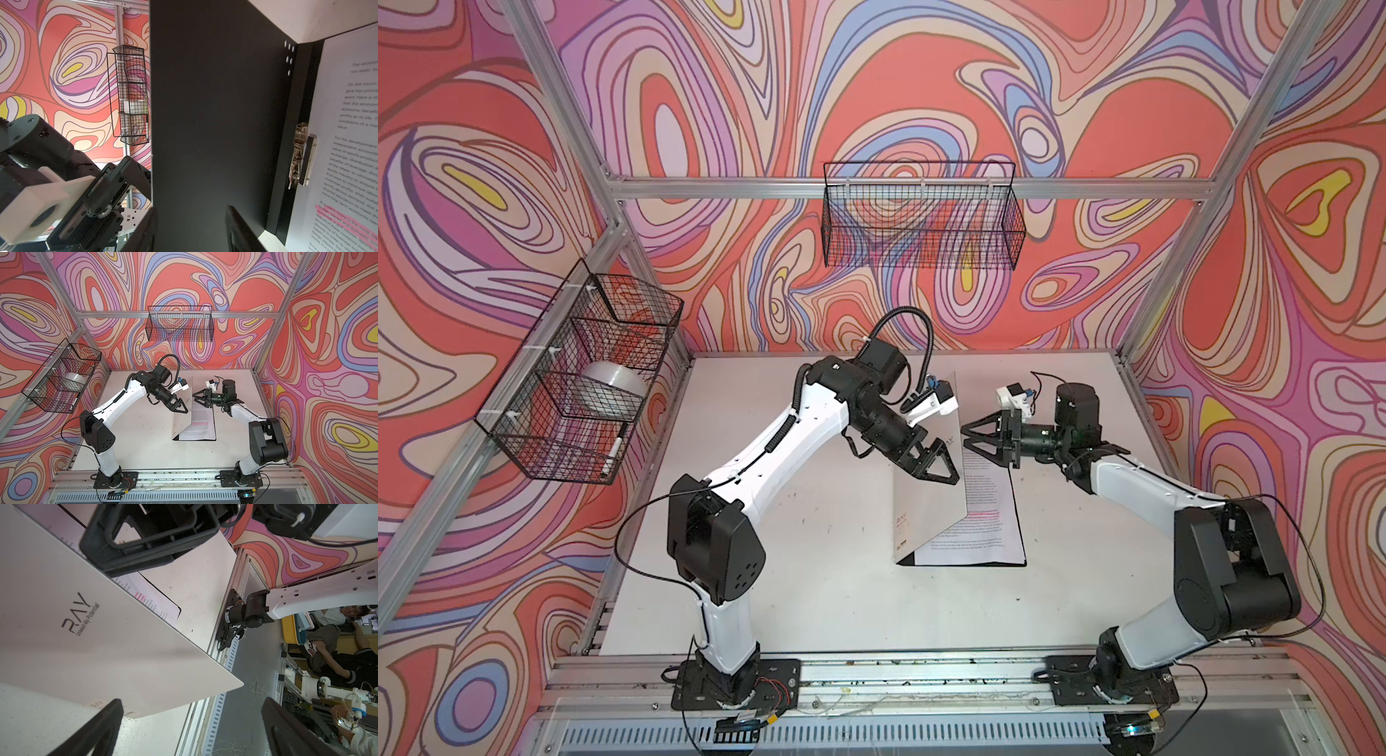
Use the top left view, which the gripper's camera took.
### is it lined up with the black binder at pixel column 214, row 113 within 2cm or not
No

### How far into the scene is the black binder at pixel column 214, row 113, counting from the camera?
12cm

